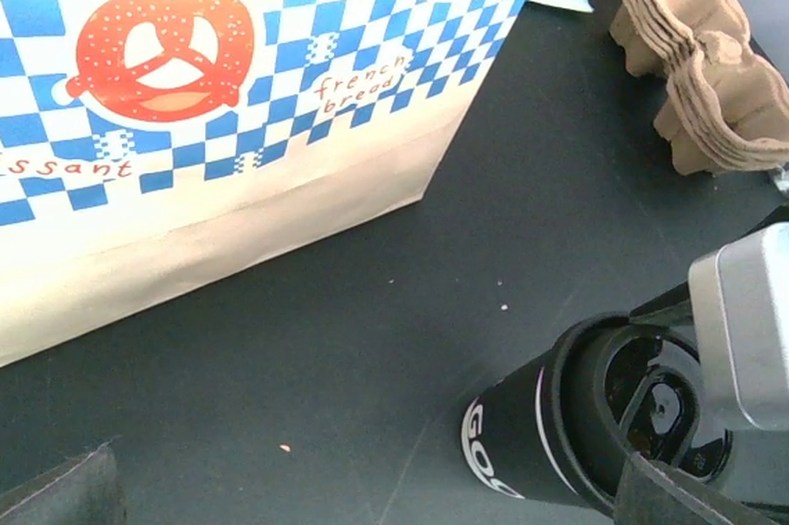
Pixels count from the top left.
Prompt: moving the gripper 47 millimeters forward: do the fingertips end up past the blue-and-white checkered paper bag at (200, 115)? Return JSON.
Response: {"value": false}

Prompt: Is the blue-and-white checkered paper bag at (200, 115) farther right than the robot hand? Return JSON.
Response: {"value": false}

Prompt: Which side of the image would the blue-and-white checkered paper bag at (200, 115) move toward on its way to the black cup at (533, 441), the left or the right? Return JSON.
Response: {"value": "right"}

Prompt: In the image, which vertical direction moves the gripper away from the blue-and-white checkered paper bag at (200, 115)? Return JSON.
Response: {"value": "down"}

